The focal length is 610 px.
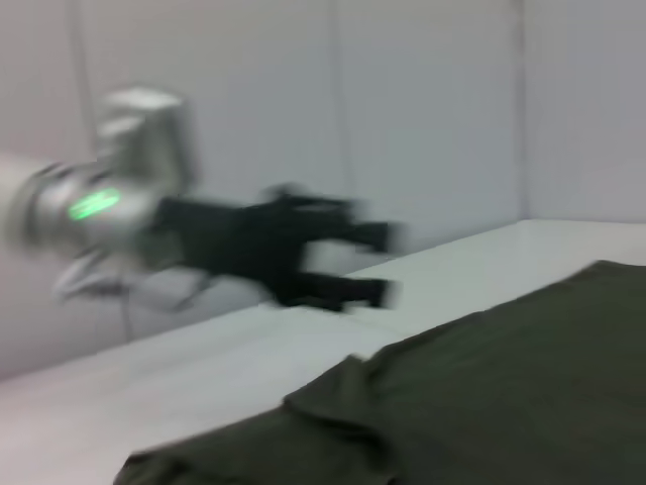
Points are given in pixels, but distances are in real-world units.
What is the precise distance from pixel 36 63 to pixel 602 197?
93.0 centimetres

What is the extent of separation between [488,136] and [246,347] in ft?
2.262

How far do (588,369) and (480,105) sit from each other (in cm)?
72.6

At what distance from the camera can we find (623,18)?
100.8cm

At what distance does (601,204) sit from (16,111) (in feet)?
3.107

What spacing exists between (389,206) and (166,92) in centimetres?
42.4

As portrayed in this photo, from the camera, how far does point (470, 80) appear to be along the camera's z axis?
1.124 m

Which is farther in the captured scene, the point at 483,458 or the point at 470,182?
the point at 470,182

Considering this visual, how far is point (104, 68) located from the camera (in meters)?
0.785

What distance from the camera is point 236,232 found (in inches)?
16.85

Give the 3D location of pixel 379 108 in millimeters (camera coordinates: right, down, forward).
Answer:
(83, -226, 1025)

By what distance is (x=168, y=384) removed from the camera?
2.045ft

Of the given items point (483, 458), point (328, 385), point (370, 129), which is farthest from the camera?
point (370, 129)

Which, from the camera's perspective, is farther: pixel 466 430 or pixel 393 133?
pixel 393 133

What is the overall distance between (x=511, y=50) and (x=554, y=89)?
0.111m

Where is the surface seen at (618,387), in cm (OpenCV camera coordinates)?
(22.4, 11.2, 47.9)

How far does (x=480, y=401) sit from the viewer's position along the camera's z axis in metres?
0.489

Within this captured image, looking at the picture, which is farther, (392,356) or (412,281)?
(412,281)

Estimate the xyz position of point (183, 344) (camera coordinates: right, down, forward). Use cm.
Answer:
(-17.9, 12.3, 74.8)

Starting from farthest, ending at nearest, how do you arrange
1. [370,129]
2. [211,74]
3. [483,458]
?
[370,129] → [211,74] → [483,458]

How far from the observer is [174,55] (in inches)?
32.69

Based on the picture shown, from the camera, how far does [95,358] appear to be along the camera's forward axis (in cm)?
74.3

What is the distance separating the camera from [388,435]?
0.450m
